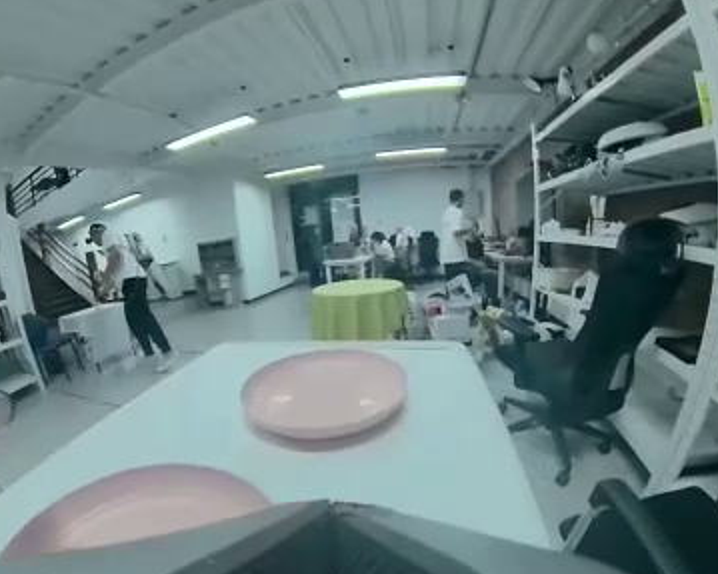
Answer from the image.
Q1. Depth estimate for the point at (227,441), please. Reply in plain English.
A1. The distance from the camera to the point at (227,441) is 13.0 inches.

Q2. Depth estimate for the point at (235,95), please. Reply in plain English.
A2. The distance from the camera to the point at (235,95) is 127.4 inches.

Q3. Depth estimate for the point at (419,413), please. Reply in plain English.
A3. The distance from the camera to the point at (419,413) is 15.1 inches.

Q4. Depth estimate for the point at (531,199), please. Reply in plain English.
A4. The distance from the camera to the point at (531,199) is 133.4 inches.

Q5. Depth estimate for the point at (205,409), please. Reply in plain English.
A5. The distance from the camera to the point at (205,409) is 16.2 inches.

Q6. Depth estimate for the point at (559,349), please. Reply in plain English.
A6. The distance from the camera to the point at (559,349) is 54.3 inches.

